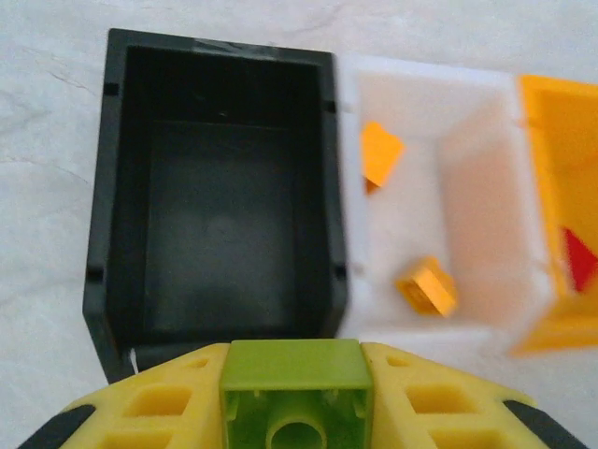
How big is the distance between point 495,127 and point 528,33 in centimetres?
19.1

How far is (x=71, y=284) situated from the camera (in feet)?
0.742

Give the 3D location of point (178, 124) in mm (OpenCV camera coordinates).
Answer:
(-81, -71, 258)

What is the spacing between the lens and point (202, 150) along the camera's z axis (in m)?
0.258

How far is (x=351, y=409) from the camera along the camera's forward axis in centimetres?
7.9

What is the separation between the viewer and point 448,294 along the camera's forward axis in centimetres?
23.9

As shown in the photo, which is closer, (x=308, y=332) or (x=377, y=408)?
(x=377, y=408)

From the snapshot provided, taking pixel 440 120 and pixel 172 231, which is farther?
pixel 440 120

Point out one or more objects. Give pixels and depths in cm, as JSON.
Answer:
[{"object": "green lego", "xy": [295, 367], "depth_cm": 7.7}, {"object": "shared white bin", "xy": [467, 206], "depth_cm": 26.2}]

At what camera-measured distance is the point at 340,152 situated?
0.635ft

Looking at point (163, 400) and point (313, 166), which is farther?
point (313, 166)

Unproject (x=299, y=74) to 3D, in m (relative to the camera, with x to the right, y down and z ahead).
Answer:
(0.003, -0.086, 0.207)

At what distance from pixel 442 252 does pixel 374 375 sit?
22.8 centimetres

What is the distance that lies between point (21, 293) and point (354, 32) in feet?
1.017

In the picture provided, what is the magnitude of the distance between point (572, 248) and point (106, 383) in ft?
1.084

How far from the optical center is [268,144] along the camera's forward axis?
0.268 metres

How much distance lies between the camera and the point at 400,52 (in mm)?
313

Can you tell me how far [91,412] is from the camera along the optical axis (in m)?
0.060
